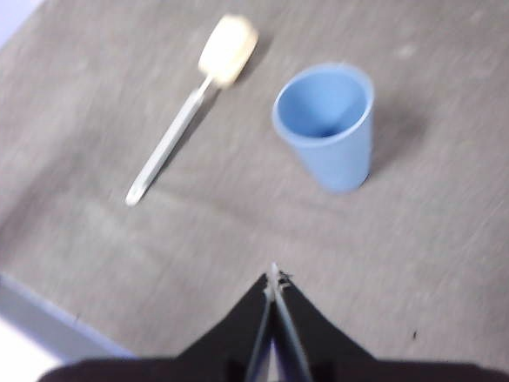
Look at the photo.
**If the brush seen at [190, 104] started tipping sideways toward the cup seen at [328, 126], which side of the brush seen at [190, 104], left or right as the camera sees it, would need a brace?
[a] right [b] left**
a

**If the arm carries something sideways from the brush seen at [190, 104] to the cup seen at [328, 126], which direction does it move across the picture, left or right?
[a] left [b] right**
b

